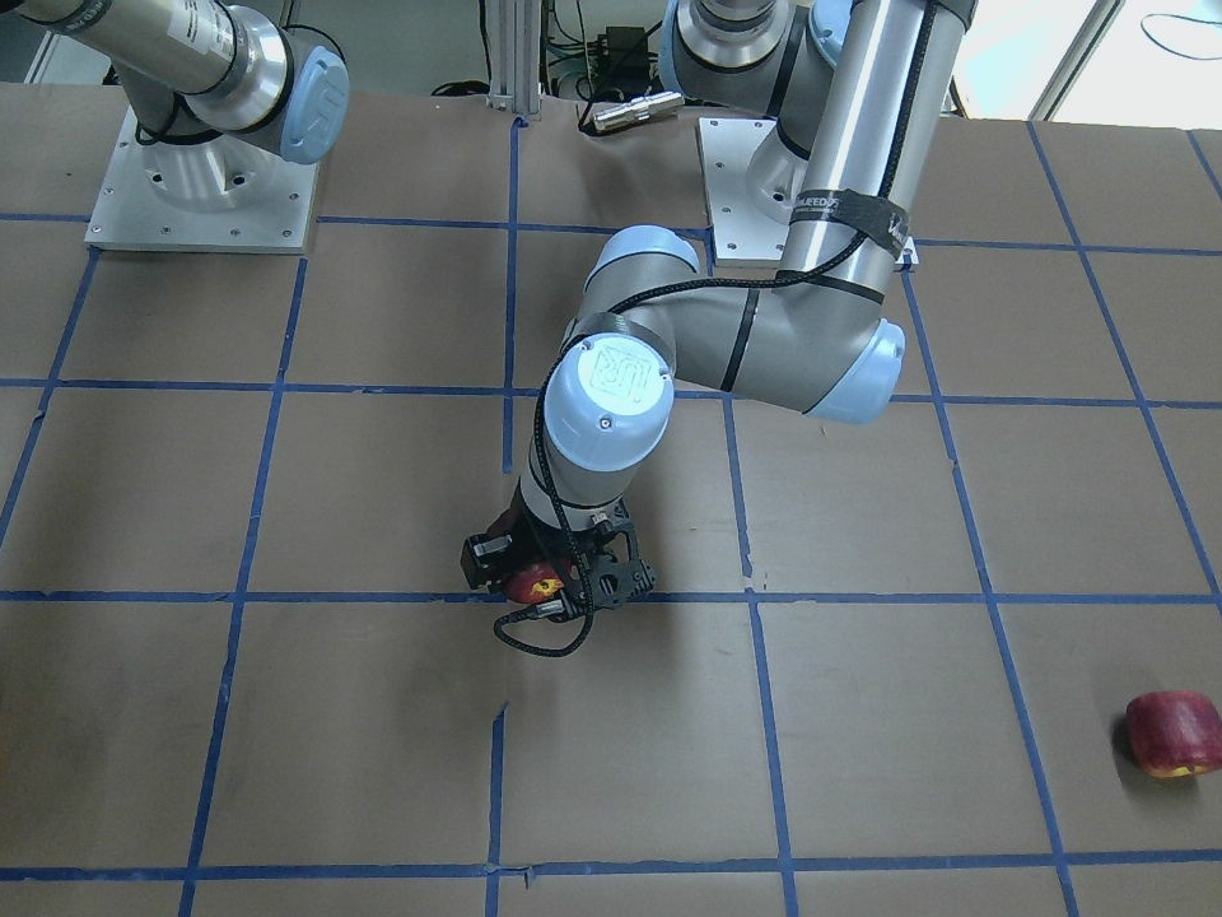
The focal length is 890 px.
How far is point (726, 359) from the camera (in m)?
0.60
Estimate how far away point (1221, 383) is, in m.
1.02
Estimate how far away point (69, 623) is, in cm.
82.4
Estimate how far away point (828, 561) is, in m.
0.89
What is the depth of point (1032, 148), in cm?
121.4
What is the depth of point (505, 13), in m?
1.08
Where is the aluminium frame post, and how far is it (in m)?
(514, 24), 1.087 m
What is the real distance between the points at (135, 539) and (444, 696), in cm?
34.6
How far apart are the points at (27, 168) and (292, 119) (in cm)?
46.1
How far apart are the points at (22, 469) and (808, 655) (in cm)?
80.3
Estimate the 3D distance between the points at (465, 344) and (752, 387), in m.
0.47
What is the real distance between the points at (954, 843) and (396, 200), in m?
0.92
